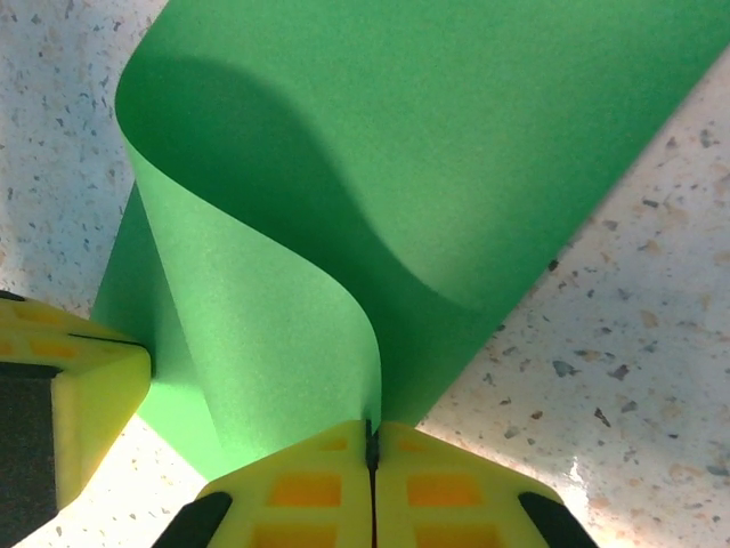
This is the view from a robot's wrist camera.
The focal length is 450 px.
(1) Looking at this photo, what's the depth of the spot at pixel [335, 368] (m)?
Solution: Somewhere near 0.097 meters.
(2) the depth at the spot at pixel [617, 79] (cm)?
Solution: I'd estimate 7.2 centimeters.
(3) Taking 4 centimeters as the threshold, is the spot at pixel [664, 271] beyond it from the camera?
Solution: Yes
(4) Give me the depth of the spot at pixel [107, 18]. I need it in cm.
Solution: I'd estimate 11.2 centimeters.
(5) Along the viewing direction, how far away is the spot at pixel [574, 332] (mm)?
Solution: I'd estimate 86 millimeters.
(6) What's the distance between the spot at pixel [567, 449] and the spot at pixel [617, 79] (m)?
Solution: Best guess: 0.070 meters.
